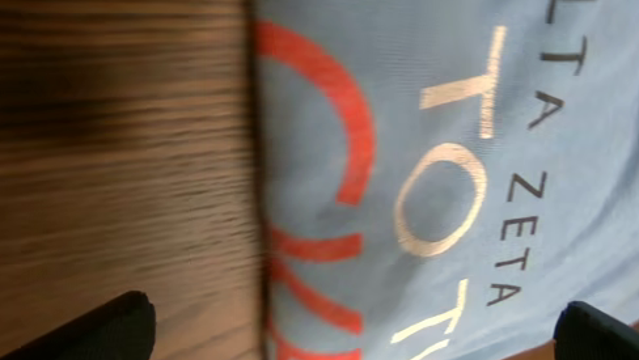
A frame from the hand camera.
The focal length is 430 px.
### Find the distance between pixel (451, 169) and the camera. Measure in inches.
Roughly 5.3 inches

### Find the distance between pixel (424, 80) and the camera. Measure in inches.
Roughly 4.7 inches

### Find the distance between pixel (72, 237) and the camera. Measure in inches.
Roughly 5.2 inches

### Find the distance between pixel (494, 37) and the camera. Measure in inches.
Roughly 4.7 inches

